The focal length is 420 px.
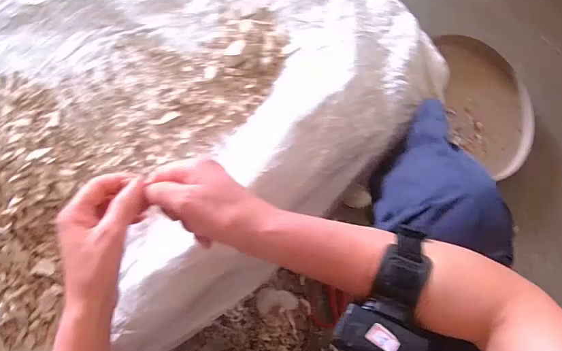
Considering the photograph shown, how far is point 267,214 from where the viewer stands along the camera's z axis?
30.5 centimetres

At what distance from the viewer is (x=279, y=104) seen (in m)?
0.454

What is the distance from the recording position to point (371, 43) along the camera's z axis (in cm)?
46.5

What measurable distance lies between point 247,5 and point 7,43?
0.339 metres

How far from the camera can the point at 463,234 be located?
316 millimetres

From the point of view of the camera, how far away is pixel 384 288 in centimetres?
29.0

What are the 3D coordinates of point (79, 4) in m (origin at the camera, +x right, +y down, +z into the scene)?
(-0.263, -0.237, 0.479)

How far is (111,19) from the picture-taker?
1.572ft

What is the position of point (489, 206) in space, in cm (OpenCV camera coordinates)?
(17.4, 2.1, 31.7)

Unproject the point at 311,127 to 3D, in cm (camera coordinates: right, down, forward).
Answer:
(3.2, -5.1, 44.0)

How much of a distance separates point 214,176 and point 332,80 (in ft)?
0.677

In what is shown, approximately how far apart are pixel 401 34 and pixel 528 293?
0.329 m

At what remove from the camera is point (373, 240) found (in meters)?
0.300

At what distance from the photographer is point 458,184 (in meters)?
0.324

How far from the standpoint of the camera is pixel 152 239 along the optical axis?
42.9 centimetres
